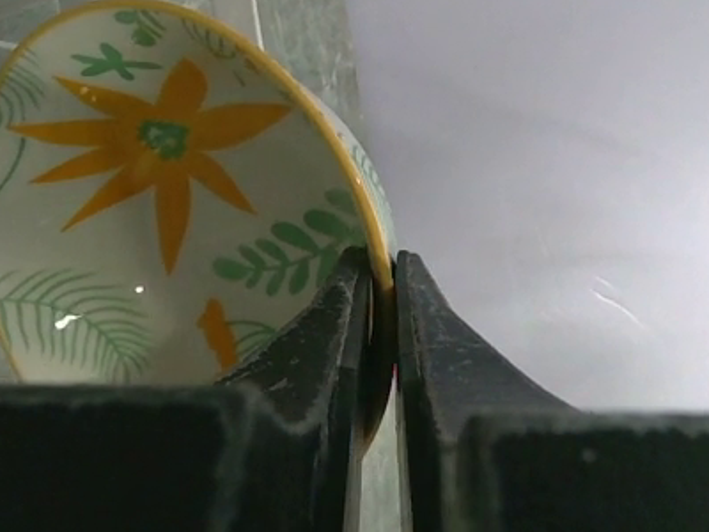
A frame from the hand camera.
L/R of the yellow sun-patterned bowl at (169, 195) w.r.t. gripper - Left.
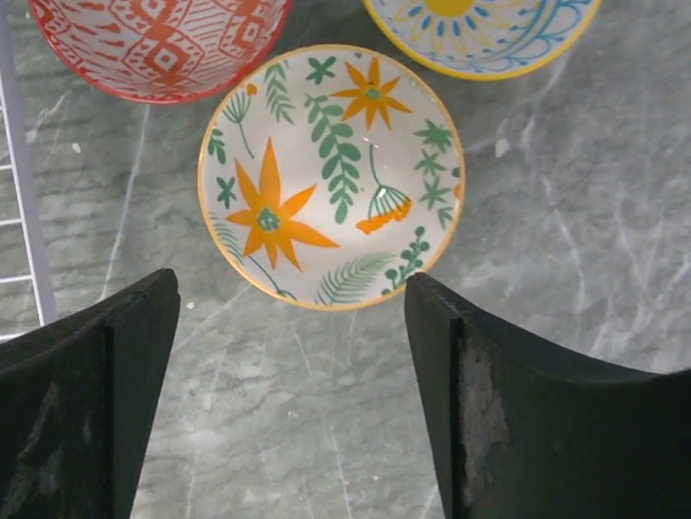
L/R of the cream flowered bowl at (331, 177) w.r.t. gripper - Right.
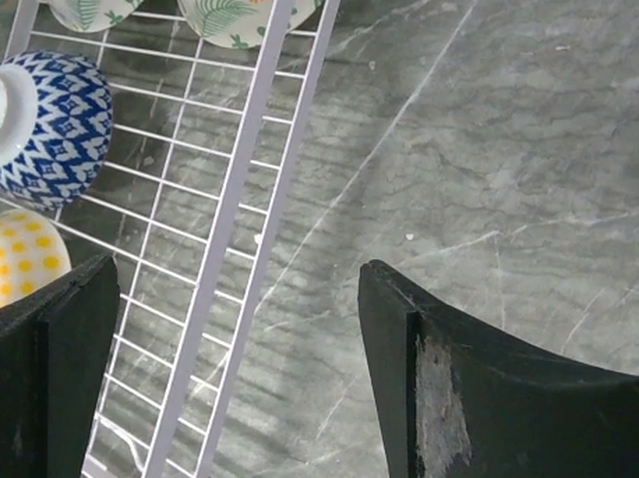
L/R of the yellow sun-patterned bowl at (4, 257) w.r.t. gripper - Left.
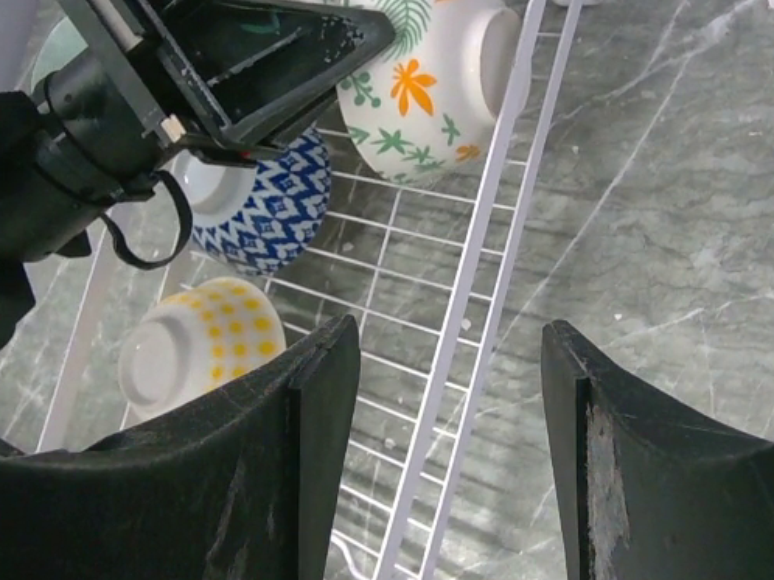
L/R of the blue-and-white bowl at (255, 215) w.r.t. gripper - Left.
